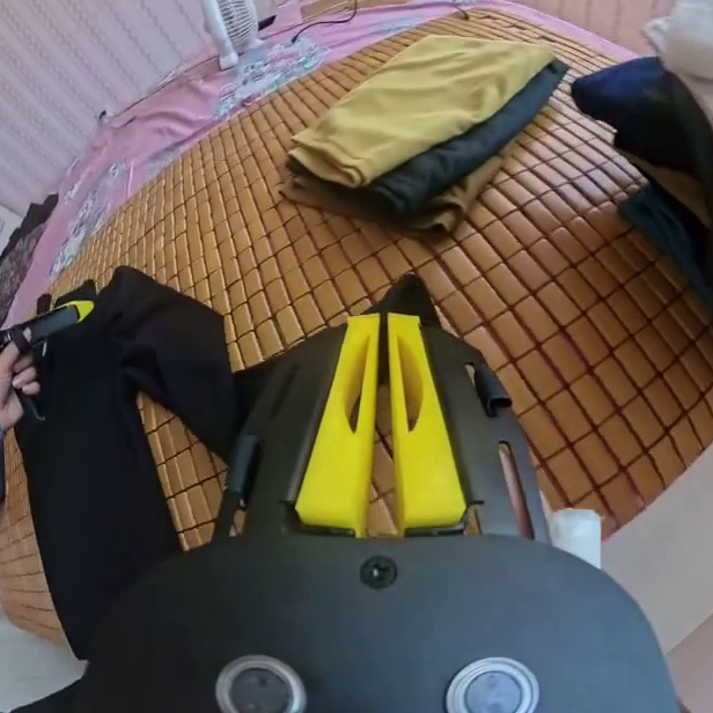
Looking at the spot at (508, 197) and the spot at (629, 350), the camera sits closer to the spot at (629, 350).
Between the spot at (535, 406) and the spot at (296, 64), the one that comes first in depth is the spot at (535, 406).
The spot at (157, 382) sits 31.4 cm from the camera.
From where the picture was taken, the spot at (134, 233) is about 45.4 cm away.
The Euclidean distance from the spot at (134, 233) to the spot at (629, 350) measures 66.9 cm.
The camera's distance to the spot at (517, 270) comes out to 23.0 cm.
